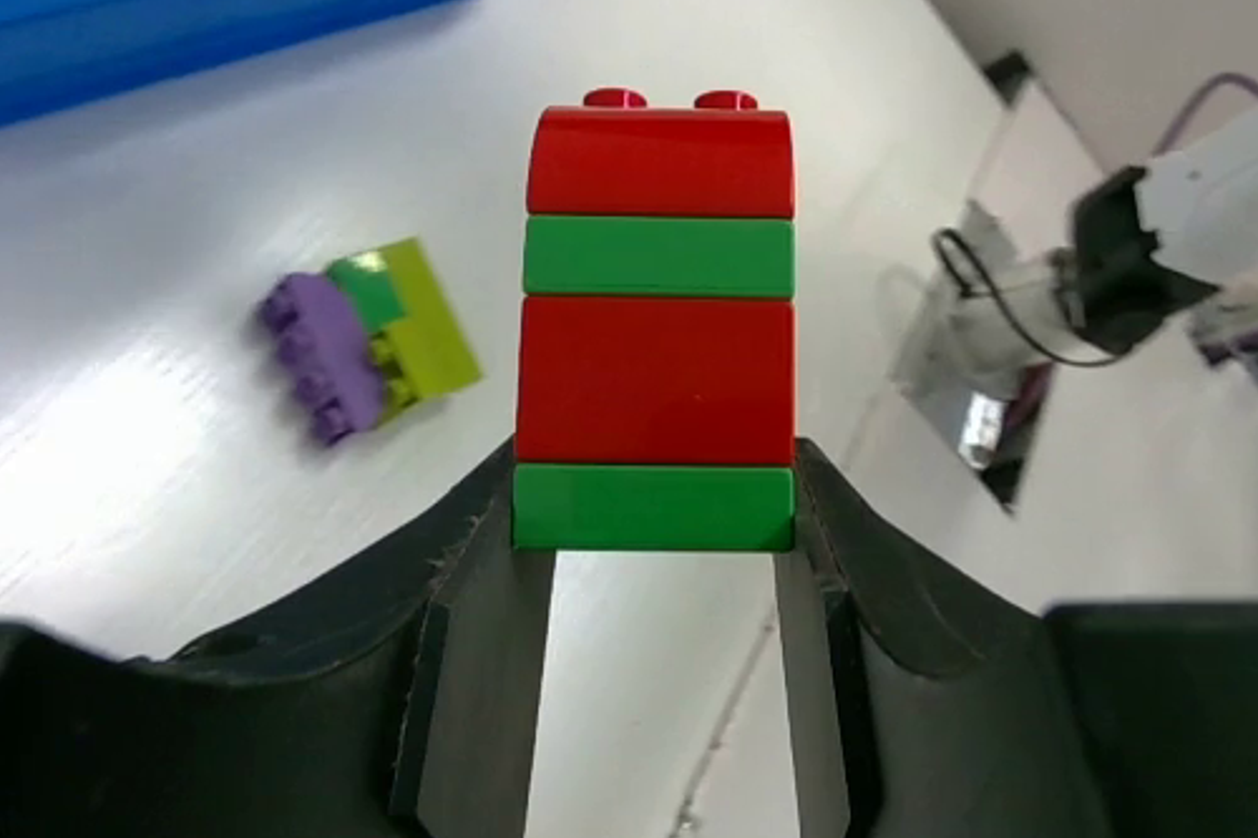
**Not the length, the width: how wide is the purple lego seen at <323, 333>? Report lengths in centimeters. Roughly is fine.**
3 centimeters wide.

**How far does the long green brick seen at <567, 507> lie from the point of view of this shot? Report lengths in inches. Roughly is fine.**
I'd estimate 4 inches.

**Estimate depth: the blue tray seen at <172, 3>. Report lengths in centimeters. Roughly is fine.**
The blue tray seen at <172, 3> sits about 33 centimeters away.

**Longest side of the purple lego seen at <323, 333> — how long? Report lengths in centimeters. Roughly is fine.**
Around 6 centimeters long.

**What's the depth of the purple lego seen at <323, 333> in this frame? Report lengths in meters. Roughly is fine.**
I'd say 0.36 meters.

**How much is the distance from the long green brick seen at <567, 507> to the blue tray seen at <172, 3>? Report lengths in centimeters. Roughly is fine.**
That's roughly 30 centimeters.

